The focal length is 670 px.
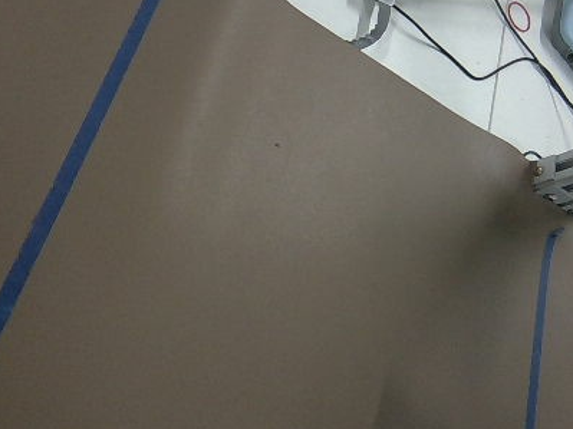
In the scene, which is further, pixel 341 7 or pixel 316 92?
pixel 341 7

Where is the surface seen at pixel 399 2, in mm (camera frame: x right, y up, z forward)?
(126, 236, 728)

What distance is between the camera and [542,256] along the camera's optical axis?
23.21 inches

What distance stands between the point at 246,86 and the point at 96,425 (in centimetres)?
23.9

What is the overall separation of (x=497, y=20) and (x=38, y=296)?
66.1cm

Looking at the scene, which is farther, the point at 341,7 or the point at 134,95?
the point at 341,7

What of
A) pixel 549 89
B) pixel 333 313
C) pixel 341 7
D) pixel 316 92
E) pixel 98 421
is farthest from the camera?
pixel 549 89

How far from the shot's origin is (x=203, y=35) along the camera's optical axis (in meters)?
0.459

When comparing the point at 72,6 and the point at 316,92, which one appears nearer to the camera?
the point at 72,6

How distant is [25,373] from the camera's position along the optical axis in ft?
1.169

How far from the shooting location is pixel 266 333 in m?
0.435

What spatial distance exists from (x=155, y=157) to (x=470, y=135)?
0.950 ft

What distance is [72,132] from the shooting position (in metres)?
0.398

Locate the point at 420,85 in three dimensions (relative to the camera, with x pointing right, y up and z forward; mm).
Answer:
(145, 140, 715)

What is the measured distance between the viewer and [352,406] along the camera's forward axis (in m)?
0.456

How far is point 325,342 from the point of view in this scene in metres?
0.456

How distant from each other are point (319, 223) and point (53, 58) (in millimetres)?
207

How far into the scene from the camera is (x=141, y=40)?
435 mm

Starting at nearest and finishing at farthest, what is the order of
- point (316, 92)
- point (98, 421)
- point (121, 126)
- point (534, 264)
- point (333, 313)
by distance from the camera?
point (98, 421), point (121, 126), point (333, 313), point (316, 92), point (534, 264)

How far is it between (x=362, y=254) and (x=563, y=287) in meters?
0.220

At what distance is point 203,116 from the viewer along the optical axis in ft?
1.462

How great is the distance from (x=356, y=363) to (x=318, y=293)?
5.5cm

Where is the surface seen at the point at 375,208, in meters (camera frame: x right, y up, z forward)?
(0.067, 0.004, 0.505)
